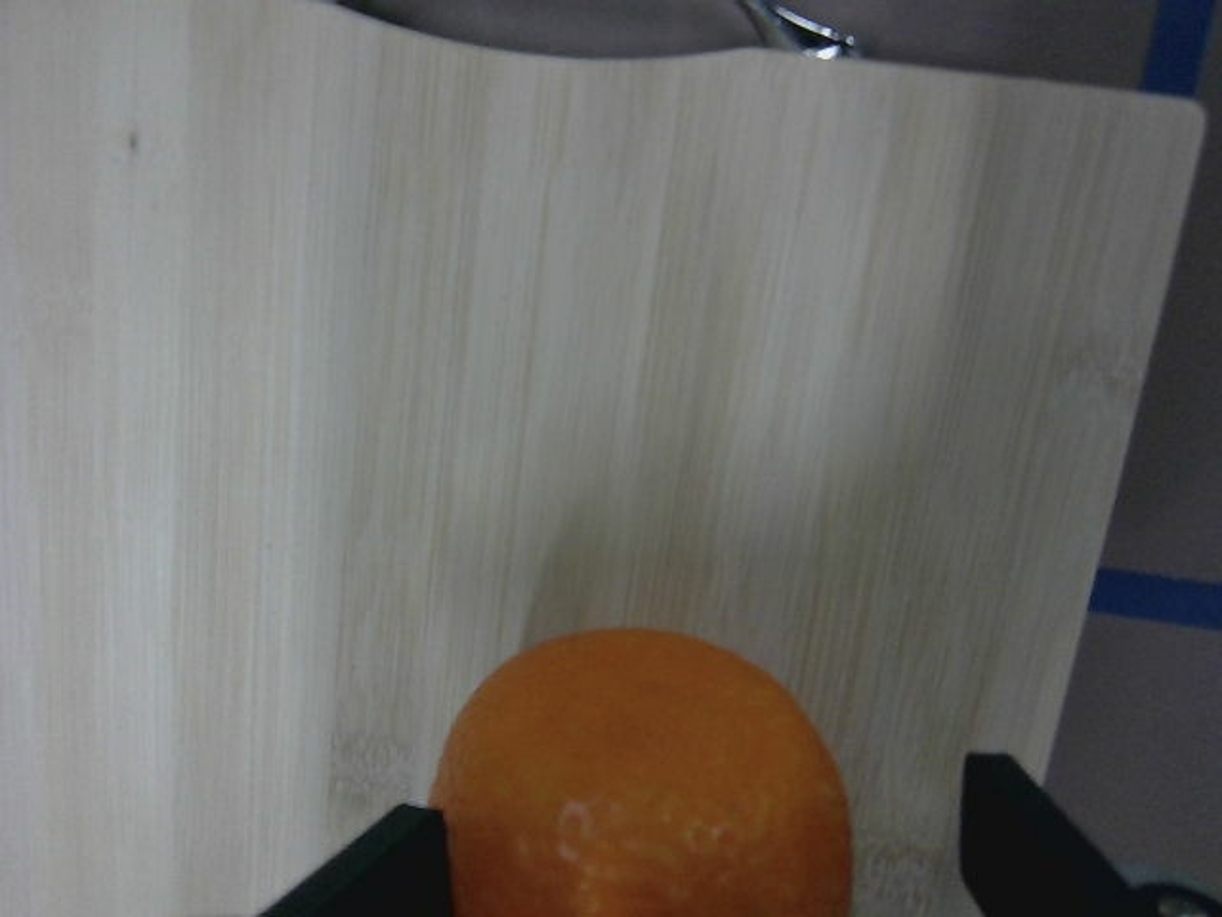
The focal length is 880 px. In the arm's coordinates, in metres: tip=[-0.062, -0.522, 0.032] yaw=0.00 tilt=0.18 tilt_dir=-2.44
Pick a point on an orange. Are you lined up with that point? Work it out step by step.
Orange: pixel (650, 786)
Spot straight below the gripper: (690, 730)
Gap right in the picture ~ -0.002 m
Gap up in the picture ~ 0.023 m (measured in the arm's xy plane; from this camera angle, the point appears below the landing spot)
Picture right, in the arm's axes = (cos(yaw), sin(yaw)) = (cos(0.00), sin(0.00)) = (1.000, 0.000)
Picture up, in the arm's axes = (-sin(yaw), cos(yaw)) = (0.000, 1.000)
Move = gap right * picture right + gap up * picture up = -0.002 * (1.000, 0.000) + 0.023 * (0.000, 1.000) = (-0.002, 0.023) m
Goal = tip + move = (-0.062, -0.522) + (-0.002, 0.023) = (-0.064, -0.499) m
Length of the move = sqrt((-0.002)**2 + 0.023**2) = 0.023 m
Lined up (within 0.02 m)? 0.023 >= 0.02, so no
